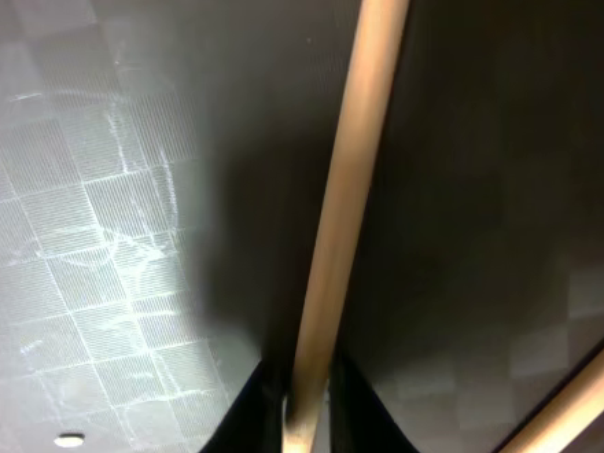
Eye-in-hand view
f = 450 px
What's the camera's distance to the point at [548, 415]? approximately 9.9 centimeters
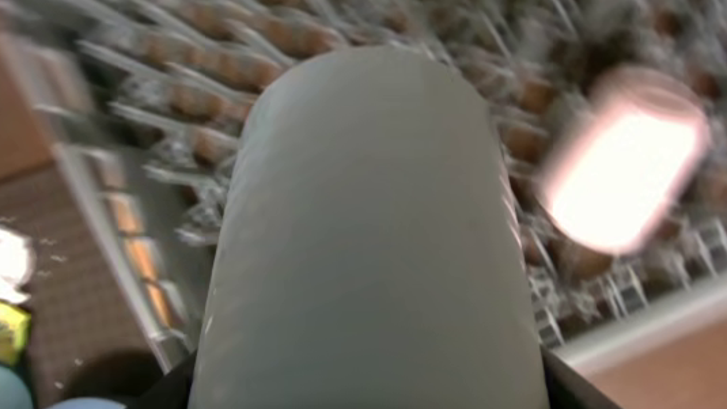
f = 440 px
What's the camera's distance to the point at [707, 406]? approximately 32.4 centimeters
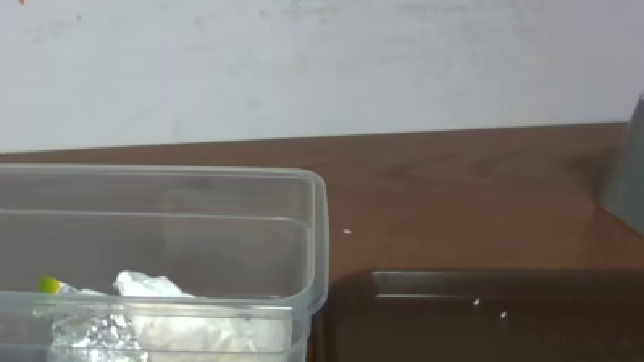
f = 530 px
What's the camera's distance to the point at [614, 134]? approximately 65.1 centimeters
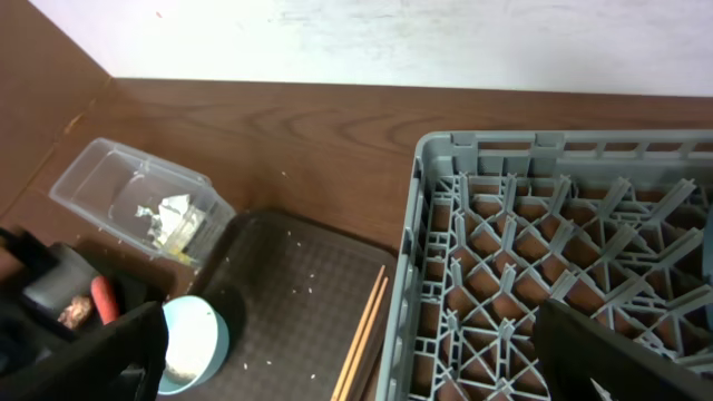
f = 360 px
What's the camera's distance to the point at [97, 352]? approximately 6.8 centimeters
